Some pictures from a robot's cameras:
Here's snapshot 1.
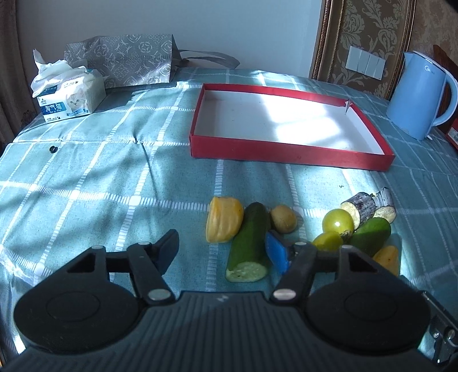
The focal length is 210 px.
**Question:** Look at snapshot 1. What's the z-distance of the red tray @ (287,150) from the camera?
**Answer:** ~0.253 metres

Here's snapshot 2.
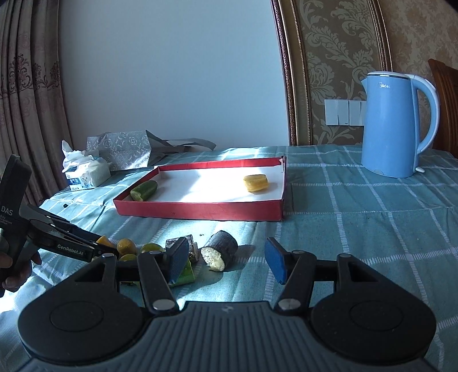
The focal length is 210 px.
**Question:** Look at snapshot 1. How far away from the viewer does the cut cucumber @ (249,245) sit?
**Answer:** ~0.161 metres

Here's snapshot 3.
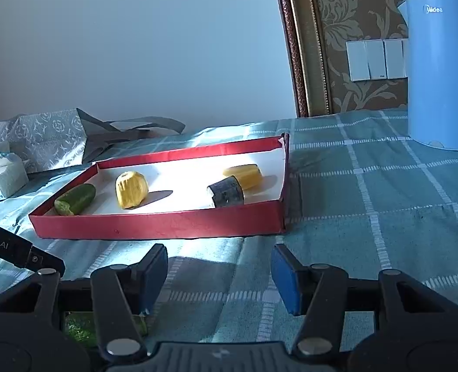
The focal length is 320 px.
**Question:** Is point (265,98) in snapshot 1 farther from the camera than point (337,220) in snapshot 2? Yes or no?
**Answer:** Yes

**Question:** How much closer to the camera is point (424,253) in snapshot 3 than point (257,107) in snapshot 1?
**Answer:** 0.135 metres

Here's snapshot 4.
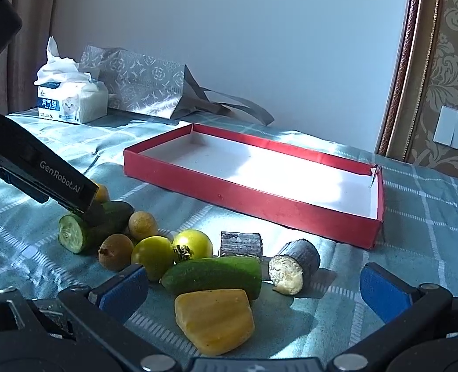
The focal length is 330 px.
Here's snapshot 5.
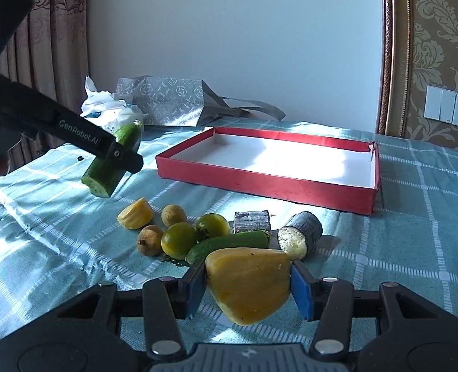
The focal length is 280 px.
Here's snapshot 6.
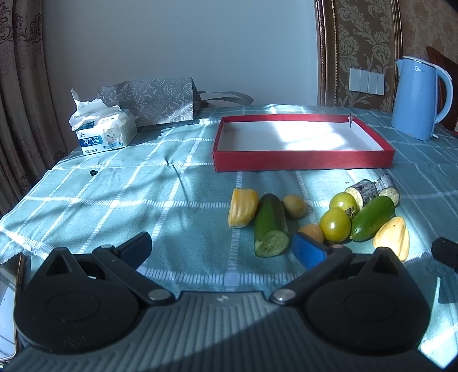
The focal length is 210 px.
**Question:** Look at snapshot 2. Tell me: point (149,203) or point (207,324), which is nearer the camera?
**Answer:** Point (207,324)

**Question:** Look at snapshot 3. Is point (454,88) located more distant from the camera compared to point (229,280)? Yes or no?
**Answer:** Yes

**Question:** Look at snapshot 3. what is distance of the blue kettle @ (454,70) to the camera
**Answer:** ~0.350 metres

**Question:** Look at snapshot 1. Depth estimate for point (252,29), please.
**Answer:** ~0.582 metres

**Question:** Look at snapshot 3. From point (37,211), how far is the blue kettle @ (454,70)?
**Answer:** ~0.596 metres

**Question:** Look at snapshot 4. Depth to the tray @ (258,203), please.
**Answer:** ~0.345 metres

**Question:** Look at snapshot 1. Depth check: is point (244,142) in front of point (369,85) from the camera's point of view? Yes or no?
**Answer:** Yes

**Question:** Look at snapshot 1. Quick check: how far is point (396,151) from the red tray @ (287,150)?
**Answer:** ~0.301 metres

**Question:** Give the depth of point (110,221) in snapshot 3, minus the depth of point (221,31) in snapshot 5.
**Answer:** -0.514 metres

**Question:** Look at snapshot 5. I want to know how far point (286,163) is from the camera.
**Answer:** ~0.441 metres

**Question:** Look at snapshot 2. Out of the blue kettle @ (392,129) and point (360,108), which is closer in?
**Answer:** The blue kettle @ (392,129)

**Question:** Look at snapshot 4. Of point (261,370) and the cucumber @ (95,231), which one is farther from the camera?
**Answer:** The cucumber @ (95,231)

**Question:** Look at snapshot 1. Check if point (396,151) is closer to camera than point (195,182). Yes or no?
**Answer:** No

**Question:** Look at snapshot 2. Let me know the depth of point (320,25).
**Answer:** ~0.500 metres

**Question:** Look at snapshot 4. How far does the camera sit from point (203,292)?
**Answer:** ~0.207 metres

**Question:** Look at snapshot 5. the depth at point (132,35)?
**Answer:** ~1.004 metres

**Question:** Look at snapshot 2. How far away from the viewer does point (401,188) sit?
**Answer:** ~0.322 metres

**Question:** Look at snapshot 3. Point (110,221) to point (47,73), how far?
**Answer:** ~0.817 metres

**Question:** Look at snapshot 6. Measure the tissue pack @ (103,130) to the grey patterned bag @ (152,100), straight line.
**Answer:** ~0.164 metres

